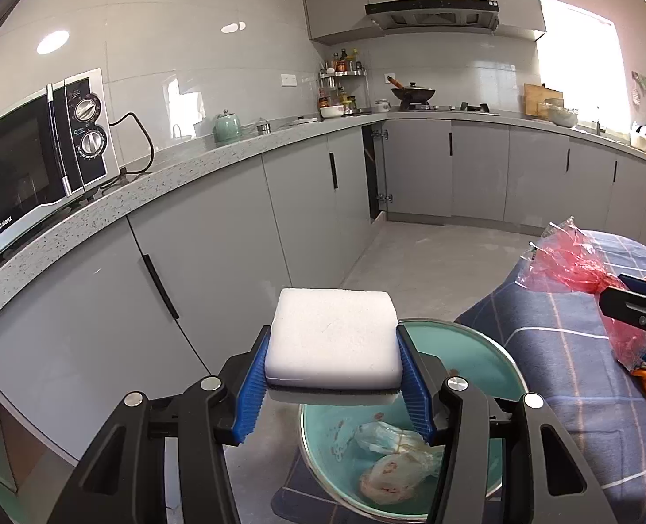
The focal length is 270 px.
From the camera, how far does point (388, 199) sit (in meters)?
1.839

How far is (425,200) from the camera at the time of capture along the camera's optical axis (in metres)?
1.729

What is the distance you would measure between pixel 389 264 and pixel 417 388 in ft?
4.700

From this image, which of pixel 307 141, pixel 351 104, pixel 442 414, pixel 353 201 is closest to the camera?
pixel 442 414

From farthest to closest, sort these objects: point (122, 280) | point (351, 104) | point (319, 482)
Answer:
point (351, 104)
point (122, 280)
point (319, 482)

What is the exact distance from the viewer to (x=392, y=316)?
120 mm

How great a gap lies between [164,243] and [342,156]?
2.790 ft

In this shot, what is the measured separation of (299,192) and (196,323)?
50.4 cm

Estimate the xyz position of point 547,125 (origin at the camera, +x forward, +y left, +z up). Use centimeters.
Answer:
(106.8, -133.5, 83.0)

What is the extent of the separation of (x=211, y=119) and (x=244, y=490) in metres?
1.486

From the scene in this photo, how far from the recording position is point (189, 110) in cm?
98.5

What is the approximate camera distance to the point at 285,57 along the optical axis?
1.443 metres

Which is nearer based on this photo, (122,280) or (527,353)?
(527,353)

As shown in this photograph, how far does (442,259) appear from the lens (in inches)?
56.52

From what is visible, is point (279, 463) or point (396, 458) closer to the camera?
point (396, 458)

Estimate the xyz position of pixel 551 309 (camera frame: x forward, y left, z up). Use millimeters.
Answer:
(236, -268, -56)

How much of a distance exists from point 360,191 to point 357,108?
1.200m

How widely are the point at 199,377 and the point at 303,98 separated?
184.7cm

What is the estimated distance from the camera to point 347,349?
0.103m

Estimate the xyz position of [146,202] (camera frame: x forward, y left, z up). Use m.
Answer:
(0.387, 0.301, 0.102)

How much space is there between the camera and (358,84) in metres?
1.949

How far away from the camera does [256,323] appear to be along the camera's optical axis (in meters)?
0.739

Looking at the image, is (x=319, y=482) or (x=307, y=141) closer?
(x=319, y=482)
